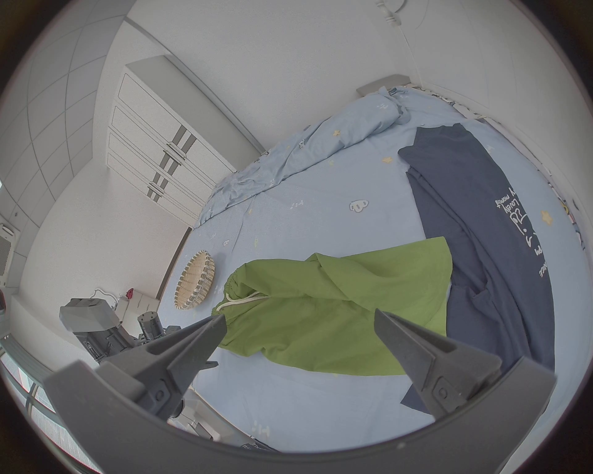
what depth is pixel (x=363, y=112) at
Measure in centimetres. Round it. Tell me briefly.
It's roughly 53 centimeters from the lens.
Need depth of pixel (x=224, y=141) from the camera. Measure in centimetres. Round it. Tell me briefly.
Approximately 129 centimeters.
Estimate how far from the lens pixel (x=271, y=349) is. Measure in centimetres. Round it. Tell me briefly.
Its depth is about 29 centimeters.
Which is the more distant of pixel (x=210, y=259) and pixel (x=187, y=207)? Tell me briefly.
Pixel (x=187, y=207) is farther.
